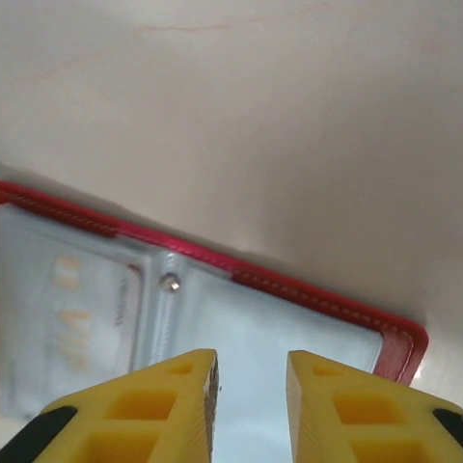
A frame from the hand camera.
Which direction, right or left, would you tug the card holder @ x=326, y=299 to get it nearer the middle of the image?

Left.

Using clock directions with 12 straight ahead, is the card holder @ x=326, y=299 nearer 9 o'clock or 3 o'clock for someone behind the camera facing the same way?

3 o'clock.

